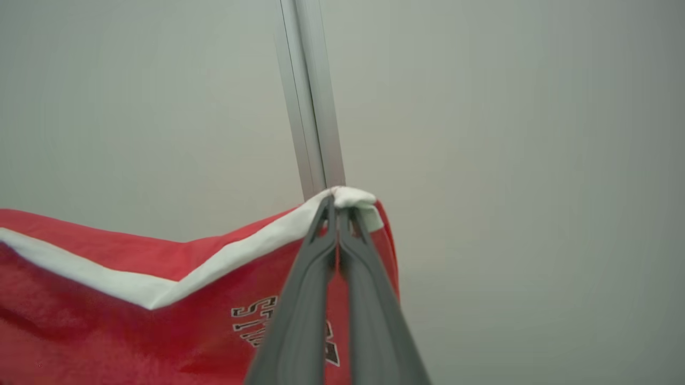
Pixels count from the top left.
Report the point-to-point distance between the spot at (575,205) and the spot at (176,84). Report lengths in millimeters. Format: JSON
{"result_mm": 577}
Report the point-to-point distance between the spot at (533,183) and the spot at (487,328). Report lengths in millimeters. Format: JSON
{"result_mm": 219}
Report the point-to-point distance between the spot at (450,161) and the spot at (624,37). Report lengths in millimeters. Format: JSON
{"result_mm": 233}
